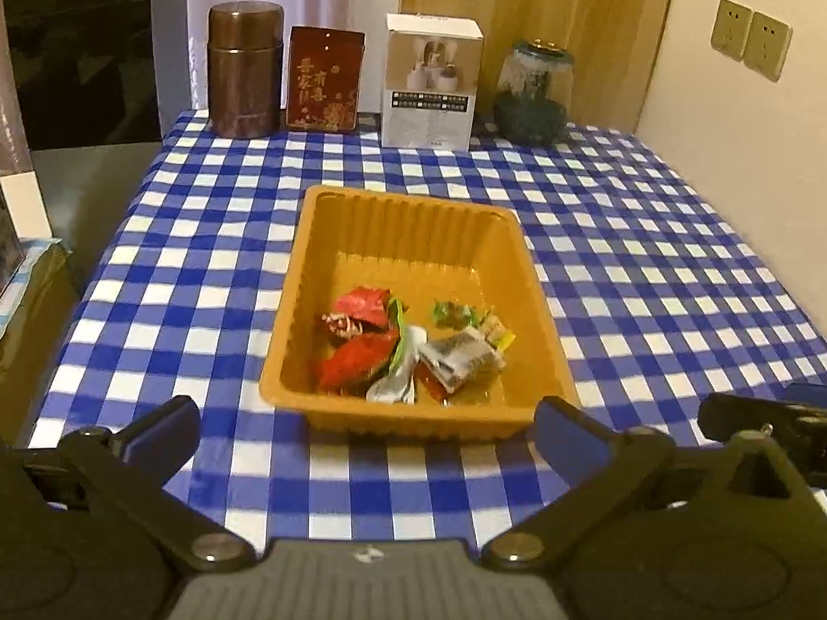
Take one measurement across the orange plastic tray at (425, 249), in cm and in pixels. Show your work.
Real span ≈ 21.3 cm
Opposite edges: (279, 303), (556, 333)
Apparent span = √((556 - 279)² + (333 - 303)²) = 279 px
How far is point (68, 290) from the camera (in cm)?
102.5
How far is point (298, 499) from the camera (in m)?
0.315
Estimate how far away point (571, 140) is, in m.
0.836
